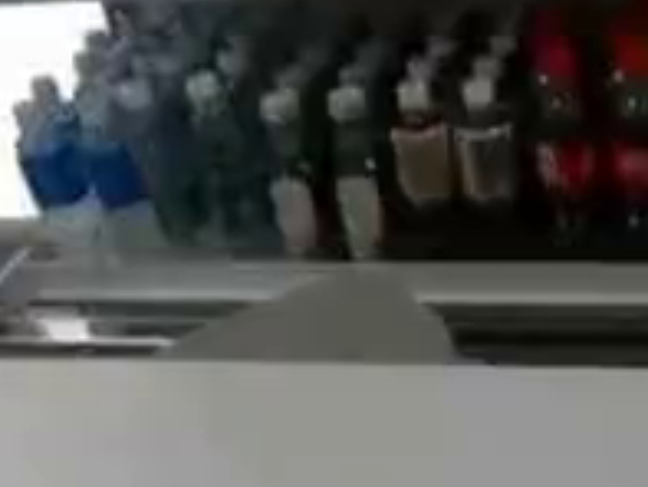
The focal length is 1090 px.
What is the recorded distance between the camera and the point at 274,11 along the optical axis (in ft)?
4.43

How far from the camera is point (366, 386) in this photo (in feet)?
1.08

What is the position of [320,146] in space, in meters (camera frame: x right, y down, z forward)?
(0.002, -0.099, 1.205)

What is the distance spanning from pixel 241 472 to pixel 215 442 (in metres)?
0.02

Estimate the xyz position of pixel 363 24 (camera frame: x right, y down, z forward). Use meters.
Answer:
(0.052, -0.247, 1.316)

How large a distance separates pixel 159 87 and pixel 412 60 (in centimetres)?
26.6

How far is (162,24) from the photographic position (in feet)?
4.63

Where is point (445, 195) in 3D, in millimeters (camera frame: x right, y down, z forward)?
(128, -49, 1148)

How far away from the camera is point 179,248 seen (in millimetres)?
1299

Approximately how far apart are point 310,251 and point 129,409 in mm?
885

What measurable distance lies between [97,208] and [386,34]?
1.243ft

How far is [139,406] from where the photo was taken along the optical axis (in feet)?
1.14

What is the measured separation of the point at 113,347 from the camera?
1.28 meters

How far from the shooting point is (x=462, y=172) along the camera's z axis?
3.691 feet

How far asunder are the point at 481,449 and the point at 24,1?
102.6 cm

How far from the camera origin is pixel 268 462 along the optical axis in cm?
30.9

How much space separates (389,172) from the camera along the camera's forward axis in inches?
46.29
